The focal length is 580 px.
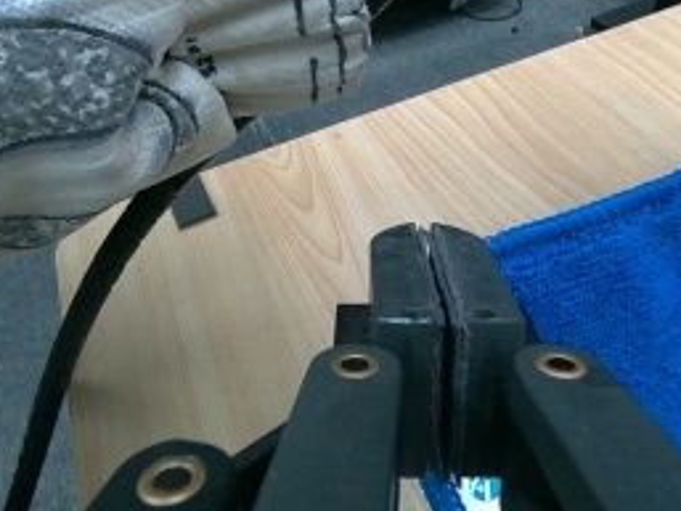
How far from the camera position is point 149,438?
23.1 cm

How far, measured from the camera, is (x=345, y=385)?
0.067m

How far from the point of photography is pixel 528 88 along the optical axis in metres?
0.342

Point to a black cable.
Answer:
(86, 305)

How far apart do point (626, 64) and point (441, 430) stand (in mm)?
341

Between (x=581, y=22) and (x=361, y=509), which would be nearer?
(x=361, y=509)

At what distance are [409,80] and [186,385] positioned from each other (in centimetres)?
132.3

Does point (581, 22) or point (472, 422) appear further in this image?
point (581, 22)

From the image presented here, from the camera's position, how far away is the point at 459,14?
1.626m

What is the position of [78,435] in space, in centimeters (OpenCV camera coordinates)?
(-10.4, 7.1, 23.6)

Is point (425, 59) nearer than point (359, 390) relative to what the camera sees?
No

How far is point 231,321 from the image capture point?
0.261m

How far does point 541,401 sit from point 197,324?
0.717 ft

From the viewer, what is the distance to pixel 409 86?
142.8 cm

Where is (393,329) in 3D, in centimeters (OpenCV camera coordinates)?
(0.7, 1.0, 7.7)

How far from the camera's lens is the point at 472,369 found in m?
0.076

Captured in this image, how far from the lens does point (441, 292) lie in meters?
0.086

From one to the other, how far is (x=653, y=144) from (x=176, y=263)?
0.256m
